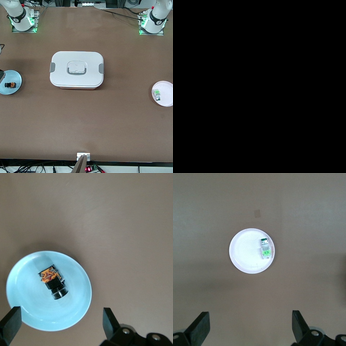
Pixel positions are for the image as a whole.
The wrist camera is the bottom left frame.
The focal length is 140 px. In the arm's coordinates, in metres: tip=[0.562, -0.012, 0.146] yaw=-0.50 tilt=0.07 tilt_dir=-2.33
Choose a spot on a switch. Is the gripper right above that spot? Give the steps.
Switch: at (53, 281)
Where the gripper would land: (68, 275)
Error right in the picture ≈ -0.027 m
Error up in the picture ≈ -0.002 m
Picture right, in the arm's axes = (cos(yaw), sin(yaw)) = (cos(-0.50), sin(-0.50)) = (0.878, -0.479)
Picture up, in the arm's axes = (-sin(yaw), cos(yaw)) = (0.479, 0.878)
Move = error right · picture right + error up · picture up = -0.027 · (0.878, -0.479) + (-0.002) · (0.479, 0.878) = (-0.025, 0.011) m
New position = tip + move = (0.562, -0.012) + (-0.025, 0.011) = (0.537, -0.001) m
Length of the move = √((-0.025)² + 0.011²) = 0.027 m
Lined up (within 0.02 m)? 0.027 ≥ 0.02, so no
